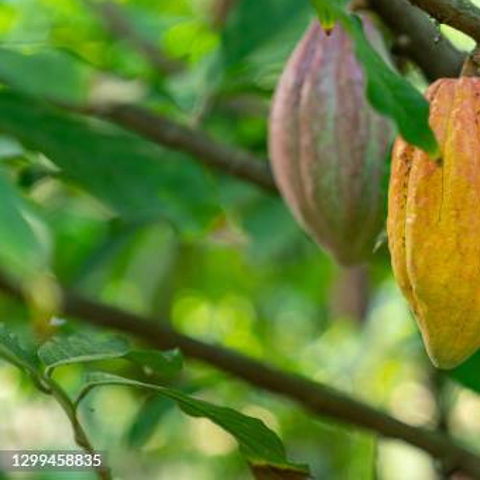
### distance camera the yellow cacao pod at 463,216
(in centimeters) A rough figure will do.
101

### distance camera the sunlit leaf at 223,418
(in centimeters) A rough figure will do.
111

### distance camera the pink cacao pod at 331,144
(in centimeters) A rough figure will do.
125

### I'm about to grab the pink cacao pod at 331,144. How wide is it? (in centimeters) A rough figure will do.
8

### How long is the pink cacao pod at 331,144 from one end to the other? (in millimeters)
164

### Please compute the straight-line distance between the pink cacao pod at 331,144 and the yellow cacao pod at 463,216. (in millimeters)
257

